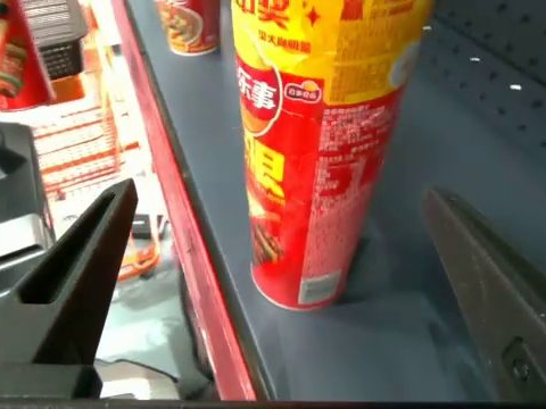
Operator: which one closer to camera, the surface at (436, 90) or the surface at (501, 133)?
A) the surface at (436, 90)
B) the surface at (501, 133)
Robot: B
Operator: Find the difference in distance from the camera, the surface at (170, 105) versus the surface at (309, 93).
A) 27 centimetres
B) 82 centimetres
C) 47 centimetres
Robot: A
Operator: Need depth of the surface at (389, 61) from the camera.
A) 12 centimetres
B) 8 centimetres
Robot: A
